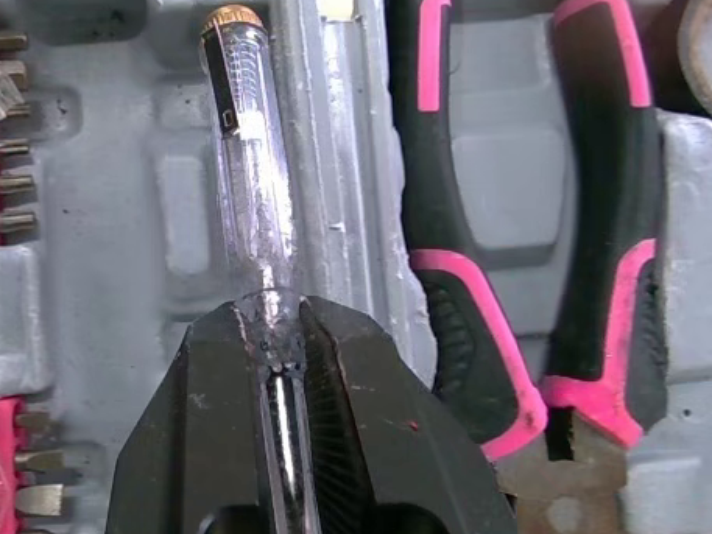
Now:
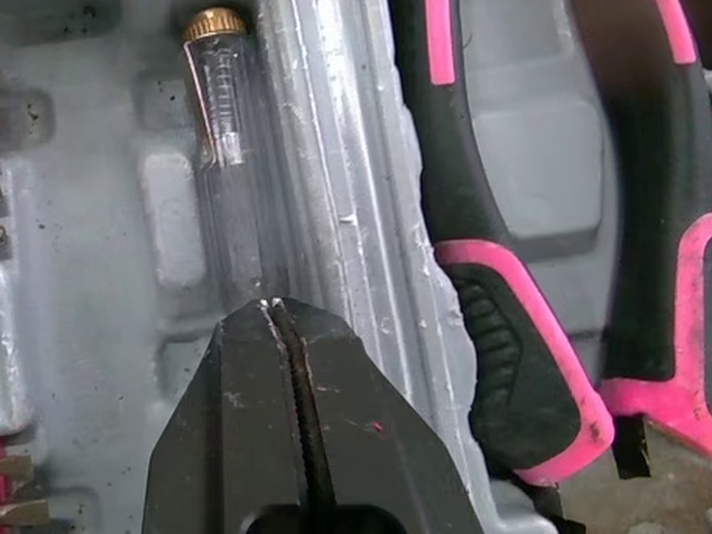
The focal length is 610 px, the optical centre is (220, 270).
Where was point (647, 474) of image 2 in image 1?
[571, 457]
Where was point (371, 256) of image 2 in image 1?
[355, 259]
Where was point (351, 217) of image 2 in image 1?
[339, 224]
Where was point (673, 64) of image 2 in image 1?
[630, 107]
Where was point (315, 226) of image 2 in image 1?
[308, 230]
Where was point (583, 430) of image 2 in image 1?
[520, 418]
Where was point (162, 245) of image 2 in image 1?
[173, 236]
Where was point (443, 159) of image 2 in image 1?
[423, 177]
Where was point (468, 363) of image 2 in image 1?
[429, 356]
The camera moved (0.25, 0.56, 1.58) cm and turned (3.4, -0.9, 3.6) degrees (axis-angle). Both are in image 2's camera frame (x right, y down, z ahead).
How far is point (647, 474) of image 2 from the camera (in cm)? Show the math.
Same point in image 1: (571, 457)
Lens distortion: too large to triangulate
Depth by eye ≈ 10.2 cm
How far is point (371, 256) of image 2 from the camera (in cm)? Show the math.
Same point in image 1: (355, 259)
Lens distortion: small
Without the rotation = (355, 259) rotated by (-3.4, 0.9, -3.6) degrees = (365, 286)
Disparity in y = 286 - 256 = 30 px
Pixels from centre = 286 - 270 = 16 px
Depth = (focal length · move down - pixels from centre · move ahead) / disparity = (610 · 0.56 - 16 · 1.58) / 30 = (341.6 - 25.28) / 30 = 316.32 / 30 = 10.5 cm
